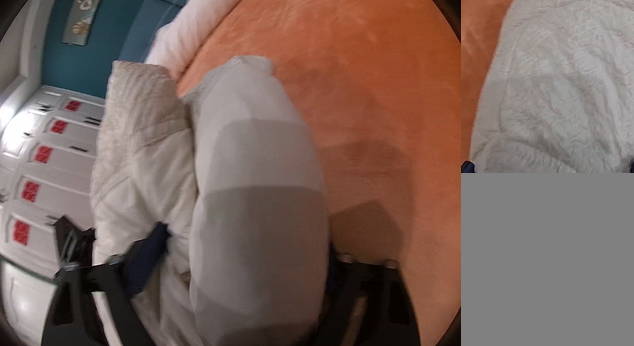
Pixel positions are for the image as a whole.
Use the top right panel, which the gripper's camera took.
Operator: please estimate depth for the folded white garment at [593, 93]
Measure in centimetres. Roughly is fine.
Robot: Somewhere near 12 centimetres.
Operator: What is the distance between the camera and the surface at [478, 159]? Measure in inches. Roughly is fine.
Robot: Approximately 4 inches.
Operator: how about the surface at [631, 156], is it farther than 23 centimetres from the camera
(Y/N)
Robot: N
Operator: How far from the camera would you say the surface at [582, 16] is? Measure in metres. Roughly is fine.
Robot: Roughly 0.15 metres from the viewpoint.
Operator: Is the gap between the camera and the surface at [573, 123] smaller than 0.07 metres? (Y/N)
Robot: N
